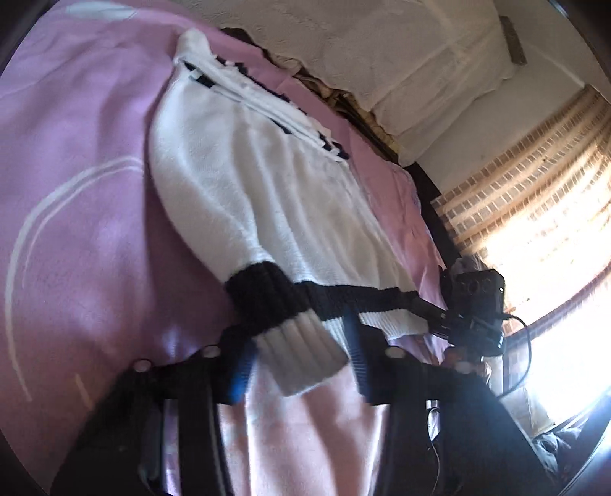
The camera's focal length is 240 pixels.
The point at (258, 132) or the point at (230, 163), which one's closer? point at (230, 163)
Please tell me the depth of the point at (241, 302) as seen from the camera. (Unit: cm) 10.2
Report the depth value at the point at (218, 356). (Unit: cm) 7.7
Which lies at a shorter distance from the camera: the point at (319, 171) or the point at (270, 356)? point at (270, 356)
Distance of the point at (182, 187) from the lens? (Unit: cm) 10.9
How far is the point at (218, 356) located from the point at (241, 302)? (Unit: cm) 3.0
